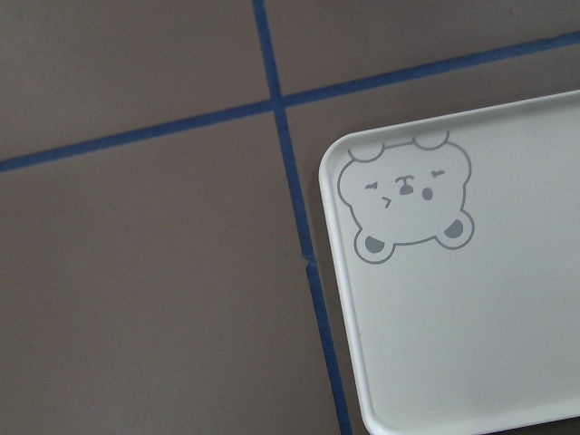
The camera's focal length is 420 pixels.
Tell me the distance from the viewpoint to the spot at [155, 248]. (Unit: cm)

Roughly 36.8 cm from the viewpoint.

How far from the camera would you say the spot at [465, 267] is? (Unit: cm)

I'd estimate 35.9 cm.

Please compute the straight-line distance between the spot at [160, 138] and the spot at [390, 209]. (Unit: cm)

My estimate is 20.6 cm.

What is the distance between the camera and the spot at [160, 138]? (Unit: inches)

Maybe 14.3 in.

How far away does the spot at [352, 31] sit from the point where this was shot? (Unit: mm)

Maybe 355 mm.

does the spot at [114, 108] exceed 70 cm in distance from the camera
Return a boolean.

False

